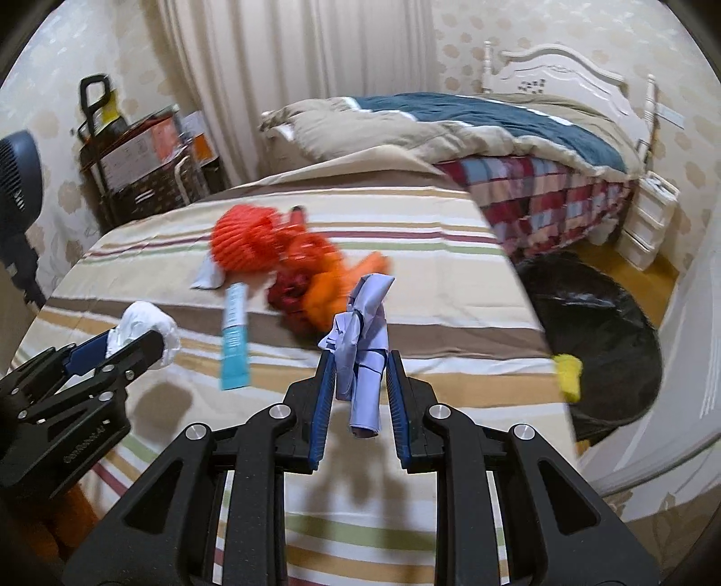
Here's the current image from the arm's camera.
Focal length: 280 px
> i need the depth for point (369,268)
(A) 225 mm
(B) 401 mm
A
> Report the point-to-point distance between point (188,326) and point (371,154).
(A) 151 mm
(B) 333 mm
B
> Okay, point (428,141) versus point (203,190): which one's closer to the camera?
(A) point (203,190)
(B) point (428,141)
B
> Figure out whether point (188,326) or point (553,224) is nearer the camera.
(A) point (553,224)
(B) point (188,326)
B
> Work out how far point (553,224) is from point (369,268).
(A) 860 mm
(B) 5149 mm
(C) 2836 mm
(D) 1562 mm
A
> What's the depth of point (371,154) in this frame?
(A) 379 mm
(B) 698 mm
A
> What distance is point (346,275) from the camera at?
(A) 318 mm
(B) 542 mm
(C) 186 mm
C
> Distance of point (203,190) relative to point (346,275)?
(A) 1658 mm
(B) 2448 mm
A
